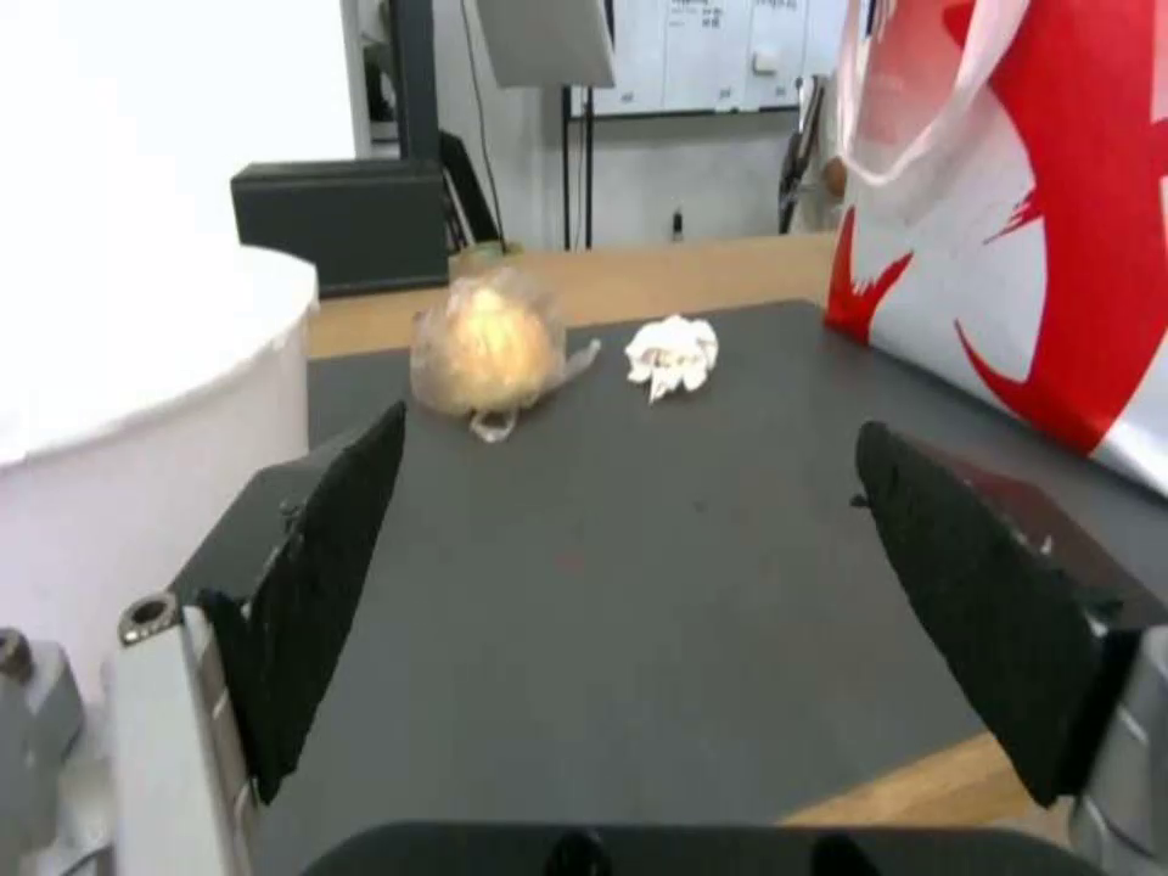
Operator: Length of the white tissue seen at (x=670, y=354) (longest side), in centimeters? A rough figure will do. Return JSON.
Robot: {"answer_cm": 6}
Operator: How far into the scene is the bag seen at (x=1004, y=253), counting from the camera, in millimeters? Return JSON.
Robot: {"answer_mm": 342}
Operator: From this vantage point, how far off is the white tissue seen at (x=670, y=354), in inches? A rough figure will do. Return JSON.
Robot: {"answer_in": 16}
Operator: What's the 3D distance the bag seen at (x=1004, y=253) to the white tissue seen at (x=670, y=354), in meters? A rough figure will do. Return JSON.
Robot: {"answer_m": 0.20}
